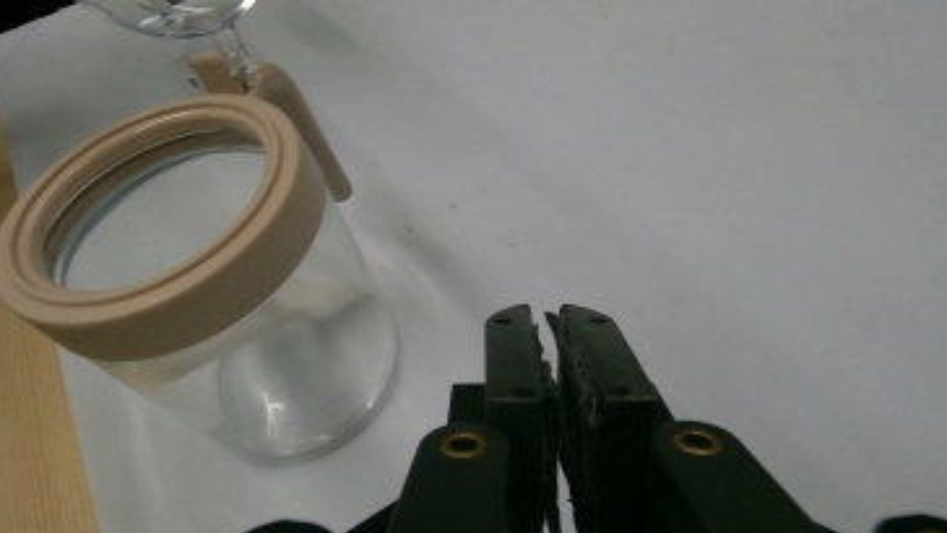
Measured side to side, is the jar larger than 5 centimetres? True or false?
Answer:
true
